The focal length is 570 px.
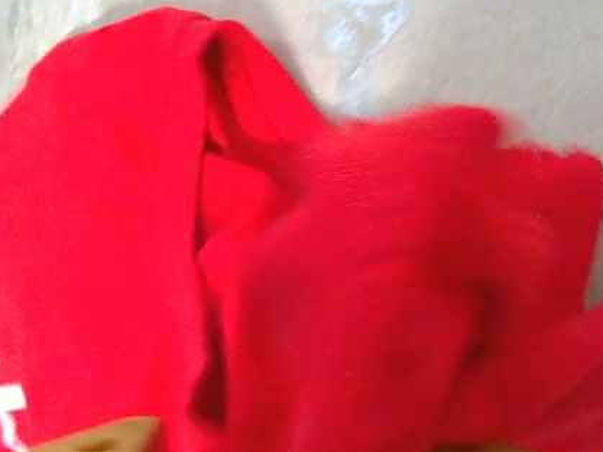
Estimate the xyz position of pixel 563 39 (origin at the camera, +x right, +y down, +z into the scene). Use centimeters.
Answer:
(6.4, -4.6, 14.4)

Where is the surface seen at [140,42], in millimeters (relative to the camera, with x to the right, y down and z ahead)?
(-58, -66, 204)

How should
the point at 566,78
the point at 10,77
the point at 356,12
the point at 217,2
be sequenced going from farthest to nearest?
1. the point at 10,77
2. the point at 217,2
3. the point at 356,12
4. the point at 566,78

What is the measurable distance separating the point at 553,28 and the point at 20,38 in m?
0.26

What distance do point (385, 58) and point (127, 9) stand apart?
0.13 meters

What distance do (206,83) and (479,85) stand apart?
0.09 metres

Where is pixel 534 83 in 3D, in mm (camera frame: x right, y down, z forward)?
(59, -36, 148)

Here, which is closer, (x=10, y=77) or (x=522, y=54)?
(x=522, y=54)

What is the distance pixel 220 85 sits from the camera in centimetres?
18.7

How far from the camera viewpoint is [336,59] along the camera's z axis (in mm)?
181

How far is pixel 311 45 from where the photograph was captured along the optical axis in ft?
0.61

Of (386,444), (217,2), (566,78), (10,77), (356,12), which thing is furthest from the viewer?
(10,77)

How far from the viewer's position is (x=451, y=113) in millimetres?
155

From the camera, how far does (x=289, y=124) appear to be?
0.18m

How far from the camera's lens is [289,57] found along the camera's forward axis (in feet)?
0.63

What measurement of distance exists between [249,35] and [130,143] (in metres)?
0.06

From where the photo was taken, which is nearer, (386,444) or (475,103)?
(386,444)

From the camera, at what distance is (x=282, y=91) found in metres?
0.18

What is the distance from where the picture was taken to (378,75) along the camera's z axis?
0.17 meters

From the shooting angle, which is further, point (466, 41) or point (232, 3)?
point (232, 3)

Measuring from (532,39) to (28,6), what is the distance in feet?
0.81

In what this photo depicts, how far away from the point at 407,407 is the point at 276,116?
0.408 ft

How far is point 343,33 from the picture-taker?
179mm
